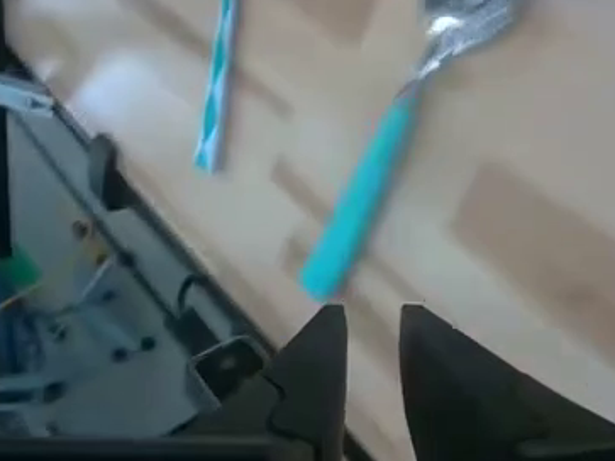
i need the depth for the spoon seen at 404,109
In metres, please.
about 0.220 metres

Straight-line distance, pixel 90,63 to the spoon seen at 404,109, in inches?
about 11.7 inches

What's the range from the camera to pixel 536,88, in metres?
about 0.192 metres

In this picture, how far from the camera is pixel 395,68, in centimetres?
about 23.0 centimetres

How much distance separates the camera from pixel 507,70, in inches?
about 7.8 inches

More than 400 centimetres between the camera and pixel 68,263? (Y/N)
N

